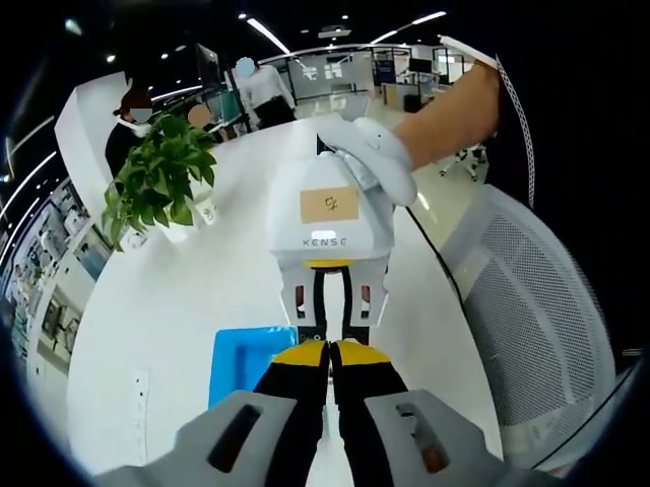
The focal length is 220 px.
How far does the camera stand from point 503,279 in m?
0.24

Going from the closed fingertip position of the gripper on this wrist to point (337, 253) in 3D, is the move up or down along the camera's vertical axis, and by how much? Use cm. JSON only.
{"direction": "up", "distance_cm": 5.5}

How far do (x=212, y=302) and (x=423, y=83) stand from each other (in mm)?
5388

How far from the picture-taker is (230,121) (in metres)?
1.29

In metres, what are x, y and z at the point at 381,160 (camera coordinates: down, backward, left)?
(-0.038, -0.090, -0.024)

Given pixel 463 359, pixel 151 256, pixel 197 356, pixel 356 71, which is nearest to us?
pixel 463 359

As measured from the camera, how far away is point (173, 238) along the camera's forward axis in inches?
20.70

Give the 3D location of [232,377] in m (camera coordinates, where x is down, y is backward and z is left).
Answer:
(0.193, -0.245, 0.141)

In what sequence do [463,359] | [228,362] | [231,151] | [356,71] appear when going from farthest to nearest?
[356,71], [231,151], [228,362], [463,359]

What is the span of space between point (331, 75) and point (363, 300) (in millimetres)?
6354

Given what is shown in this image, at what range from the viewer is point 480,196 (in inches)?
10.43

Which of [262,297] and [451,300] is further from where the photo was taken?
[262,297]

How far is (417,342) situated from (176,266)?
0.56 m

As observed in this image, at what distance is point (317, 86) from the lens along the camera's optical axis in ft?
15.48

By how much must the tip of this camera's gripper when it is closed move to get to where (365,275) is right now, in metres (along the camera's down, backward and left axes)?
(-0.036, -0.040, -0.023)

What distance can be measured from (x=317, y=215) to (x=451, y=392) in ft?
0.93

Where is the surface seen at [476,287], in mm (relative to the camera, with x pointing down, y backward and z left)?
(72, -298, -251)

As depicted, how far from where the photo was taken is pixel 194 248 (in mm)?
493

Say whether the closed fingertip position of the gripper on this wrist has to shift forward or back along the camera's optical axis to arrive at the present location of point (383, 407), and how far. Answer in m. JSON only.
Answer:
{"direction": "back", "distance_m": 0.066}

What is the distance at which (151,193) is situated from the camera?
14.80 inches

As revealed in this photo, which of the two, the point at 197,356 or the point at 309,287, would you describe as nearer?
the point at 309,287

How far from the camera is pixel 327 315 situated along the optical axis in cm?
31.6

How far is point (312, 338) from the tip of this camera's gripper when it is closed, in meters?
0.05

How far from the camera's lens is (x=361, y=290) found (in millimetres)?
156

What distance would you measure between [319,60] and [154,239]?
19.851 feet

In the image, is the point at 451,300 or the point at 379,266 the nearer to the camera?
the point at 379,266

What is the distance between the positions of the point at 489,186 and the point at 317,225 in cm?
30.3
